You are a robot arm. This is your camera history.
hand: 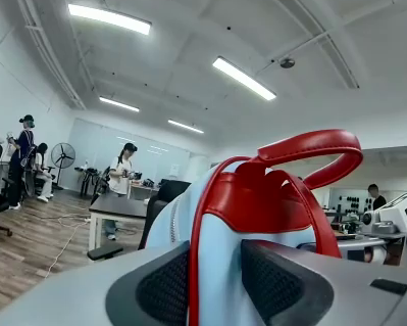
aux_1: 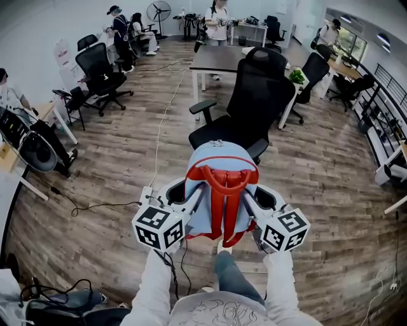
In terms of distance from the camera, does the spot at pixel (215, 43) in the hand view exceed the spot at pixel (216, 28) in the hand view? yes
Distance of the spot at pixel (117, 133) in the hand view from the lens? 17.3 feet
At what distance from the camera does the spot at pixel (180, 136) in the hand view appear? 20.5 feet
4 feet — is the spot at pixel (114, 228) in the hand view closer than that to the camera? no
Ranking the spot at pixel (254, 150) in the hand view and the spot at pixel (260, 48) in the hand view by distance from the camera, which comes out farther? the spot at pixel (254, 150) in the hand view
